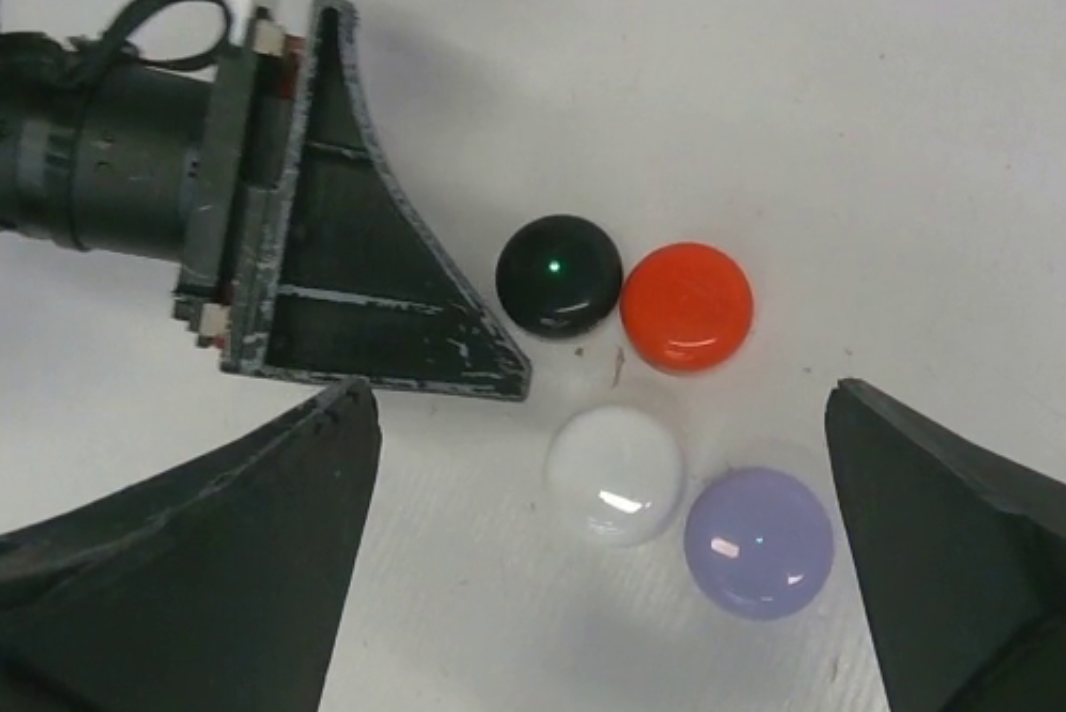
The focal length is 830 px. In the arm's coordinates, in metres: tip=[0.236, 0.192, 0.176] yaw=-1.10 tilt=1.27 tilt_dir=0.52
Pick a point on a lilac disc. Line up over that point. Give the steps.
Lilac disc: pixel (759, 529)
Where the gripper would land: (663, 507)
Offset right in the image ≈ 0.031 m
Offset up in the image ≈ -0.007 m
Image right, in the arm's axes = (cos(yaw), sin(yaw)) = (cos(-1.10), sin(-1.10)) = (0.454, -0.891)
Image up, in the arm's axes = (-sin(yaw), cos(yaw)) = (0.891, 0.454)
Move = offset right · image right + offset up · image up = 0.031 · (0.454, -0.891) + (-0.007) · (0.891, 0.454) = (0.008, -0.031) m
New position = tip + move = (0.236, 0.192) + (0.008, -0.031) = (0.244, 0.161) m
Distance to move = √(0.008² + (-0.031)²) = 0.032 m
Lined up before the move (within 0.02 m)? 0.032 ≥ 0.02, so no
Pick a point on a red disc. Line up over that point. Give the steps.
Red disc: pixel (686, 298)
Where the gripper would land: (663, 507)
Offset right in the image ≈ 0.010 m
Offset up in the image ≈ 0.075 m
Image right, in the arm's axes = (cos(yaw), sin(yaw)) = (cos(-1.10), sin(-1.10)) = (0.454, -0.891)
Image up, in the arm's axes = (-sin(yaw), cos(yaw)) = (0.891, 0.454)
Move = offset right · image right + offset up · image up = 0.010 · (0.454, -0.891) + 0.075 · (0.891, 0.454) = (0.071, 0.025) m
New position = tip + move = (0.236, 0.192) + (0.071, 0.025) = (0.307, 0.217) m
Distance to move = √(0.071² + 0.025²) = 0.075 m
Lined up before the move (within 0.02 m)? 0.075 ≥ 0.02, so no
